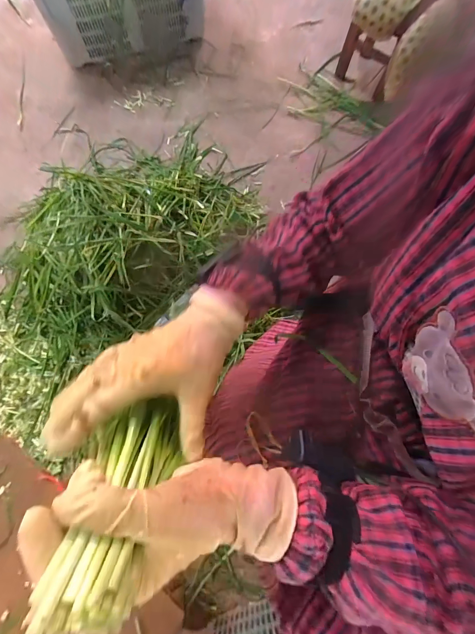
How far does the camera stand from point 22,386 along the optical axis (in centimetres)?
77.8

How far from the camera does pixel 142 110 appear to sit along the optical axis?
1154 mm

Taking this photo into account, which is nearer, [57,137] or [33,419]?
[33,419]

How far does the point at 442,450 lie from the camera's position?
0.808ft

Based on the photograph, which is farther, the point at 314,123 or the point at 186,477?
the point at 314,123

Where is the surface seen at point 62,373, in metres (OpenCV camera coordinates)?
(-0.478, 0.151, 0.790)

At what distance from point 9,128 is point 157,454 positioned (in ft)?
4.731

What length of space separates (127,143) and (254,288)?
3.677ft

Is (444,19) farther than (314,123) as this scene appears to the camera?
No

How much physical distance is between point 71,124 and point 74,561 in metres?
1.454

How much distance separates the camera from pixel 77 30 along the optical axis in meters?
1.115

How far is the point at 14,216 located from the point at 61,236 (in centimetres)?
51.5

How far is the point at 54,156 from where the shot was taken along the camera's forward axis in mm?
1151

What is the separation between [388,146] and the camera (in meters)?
0.255

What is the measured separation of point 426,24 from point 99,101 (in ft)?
3.817

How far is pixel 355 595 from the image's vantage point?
226 mm

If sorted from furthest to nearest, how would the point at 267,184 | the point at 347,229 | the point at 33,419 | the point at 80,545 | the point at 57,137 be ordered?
the point at 57,137 → the point at 267,184 → the point at 33,419 → the point at 347,229 → the point at 80,545

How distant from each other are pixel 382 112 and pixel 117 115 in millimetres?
1033

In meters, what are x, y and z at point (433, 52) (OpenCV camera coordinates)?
(0.603, -0.818, 0.863)

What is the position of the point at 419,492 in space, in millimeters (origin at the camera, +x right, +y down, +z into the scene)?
(176, 169, 298)

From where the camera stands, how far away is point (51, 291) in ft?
2.544

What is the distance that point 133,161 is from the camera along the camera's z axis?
1077 mm

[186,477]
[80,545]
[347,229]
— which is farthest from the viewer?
[347,229]
